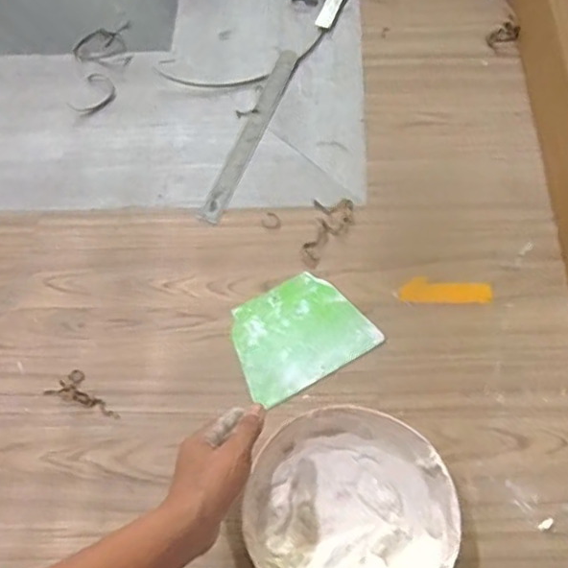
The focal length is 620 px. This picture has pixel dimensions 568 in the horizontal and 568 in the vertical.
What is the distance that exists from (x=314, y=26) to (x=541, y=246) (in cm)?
49.3

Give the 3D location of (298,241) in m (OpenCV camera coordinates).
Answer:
(0.019, -0.055, 0.801)

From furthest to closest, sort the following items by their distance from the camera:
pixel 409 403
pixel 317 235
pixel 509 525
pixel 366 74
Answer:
pixel 366 74, pixel 317 235, pixel 409 403, pixel 509 525

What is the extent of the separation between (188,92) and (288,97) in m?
0.15

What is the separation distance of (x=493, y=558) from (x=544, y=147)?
52.7 centimetres

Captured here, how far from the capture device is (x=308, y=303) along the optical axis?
76.3 centimetres

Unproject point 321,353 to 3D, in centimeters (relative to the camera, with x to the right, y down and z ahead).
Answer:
(4.5, 8.3, 73.8)

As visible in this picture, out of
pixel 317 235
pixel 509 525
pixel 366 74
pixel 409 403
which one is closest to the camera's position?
pixel 509 525

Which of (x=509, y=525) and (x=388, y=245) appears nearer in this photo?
(x=509, y=525)

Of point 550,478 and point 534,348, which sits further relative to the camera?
point 534,348

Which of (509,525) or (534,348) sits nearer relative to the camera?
(509,525)

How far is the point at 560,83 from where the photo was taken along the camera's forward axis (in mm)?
788

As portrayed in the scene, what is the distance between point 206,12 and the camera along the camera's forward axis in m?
1.01

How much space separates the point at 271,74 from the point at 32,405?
1.888 feet

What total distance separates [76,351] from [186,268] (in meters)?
0.17

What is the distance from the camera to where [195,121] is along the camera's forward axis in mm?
902

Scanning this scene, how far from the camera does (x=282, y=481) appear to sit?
2.176 ft

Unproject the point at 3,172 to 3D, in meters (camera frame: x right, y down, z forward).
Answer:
(-0.412, -0.164, 0.911)

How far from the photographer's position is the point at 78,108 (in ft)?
3.02

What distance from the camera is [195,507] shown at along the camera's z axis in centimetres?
49.2

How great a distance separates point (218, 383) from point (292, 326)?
4.38 inches

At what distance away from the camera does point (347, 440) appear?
0.69 metres

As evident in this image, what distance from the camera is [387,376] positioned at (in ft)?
2.37
